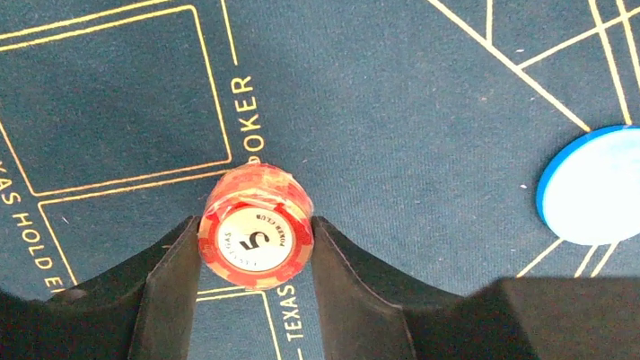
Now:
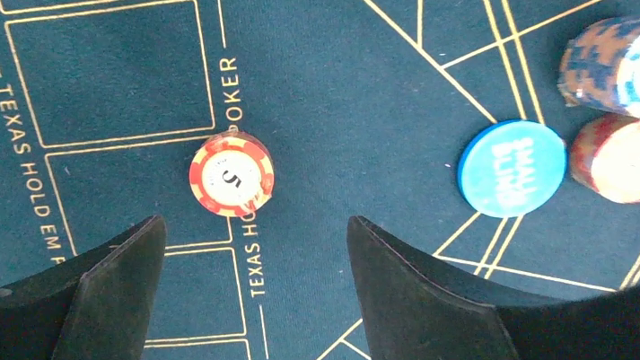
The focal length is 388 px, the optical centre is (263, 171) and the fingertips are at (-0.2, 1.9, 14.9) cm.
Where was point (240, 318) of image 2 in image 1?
out of view
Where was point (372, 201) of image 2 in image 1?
[428, 233]
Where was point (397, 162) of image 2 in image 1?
[458, 187]
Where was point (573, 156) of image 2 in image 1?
out of view
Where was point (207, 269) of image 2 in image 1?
[236, 315]
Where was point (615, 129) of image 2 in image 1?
out of view
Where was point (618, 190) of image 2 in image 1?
out of view
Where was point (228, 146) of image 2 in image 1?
[249, 201]
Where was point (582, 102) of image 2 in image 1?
out of view
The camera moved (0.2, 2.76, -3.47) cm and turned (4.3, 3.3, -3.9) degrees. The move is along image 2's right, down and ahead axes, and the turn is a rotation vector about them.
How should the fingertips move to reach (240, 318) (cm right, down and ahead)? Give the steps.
Match in image 1: out of view, so can't triangulate
Depth: about 22.6 cm
Right of the camera = (x - centre x) * depth / focal length = (240 - 263) * 22.6 / 388 = -1.3 cm
Down from the camera = (y - centre y) * depth / focal length = (318 - 171) * 22.6 / 388 = 8.6 cm
Offset = (right, down, depth) - fingertips = (-1.3, 8.6, 22.6) - (-0.2, 1.9, 14.9) = (-1.1, 6.7, 7.7) cm
Between the fingers? no
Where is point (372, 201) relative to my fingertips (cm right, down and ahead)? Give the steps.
Match in image 1: (428, 233)
Lens distortion: small
With the camera's turn undone = (428, 233) rotated by (-4.3, -3.3, 3.9) degrees = (399, 272)
Shift in y = 272 - 201 = 71 px
Pixels from centre = 272 - 171 = 101 px
Depth = (focal length * move down - pixels from centre * move ahead) / shift = (388 * 2.76 - 101 * (-3.47)) / 71 = (1070.88 - (-350.47)) / 71 = 1421.35 / 71 = 20.0 cm
Right of the camera = (x - centre x) * depth / focal length = (372 - 263) * 20.0 / 388 = 5.6 cm
Down from the camera = (y - centre y) * depth / focal length = (201 - 171) * 20.0 / 388 = 1.5 cm
Offset = (right, down, depth) - fingertips = (5.6, 1.5, 20.0) - (-0.2, 1.9, 14.9) = (5.8, -0.4, 5.1) cm
Between the fingers? no
